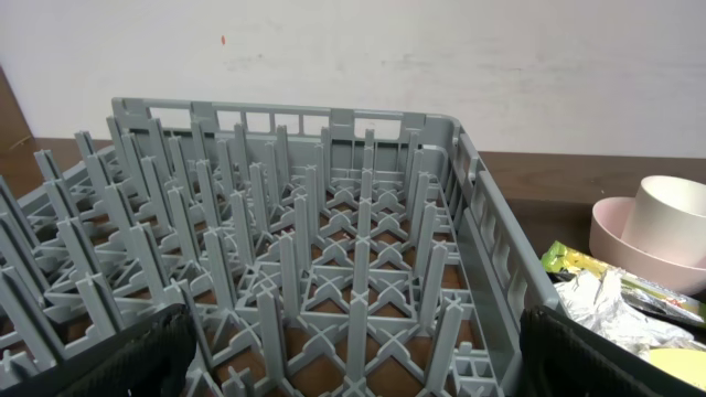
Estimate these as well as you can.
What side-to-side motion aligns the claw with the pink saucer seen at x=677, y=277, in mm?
285 millimetres to the right
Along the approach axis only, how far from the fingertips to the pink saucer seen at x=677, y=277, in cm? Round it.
18 centimetres
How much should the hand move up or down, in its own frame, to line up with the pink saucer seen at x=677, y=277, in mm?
128 millimetres down
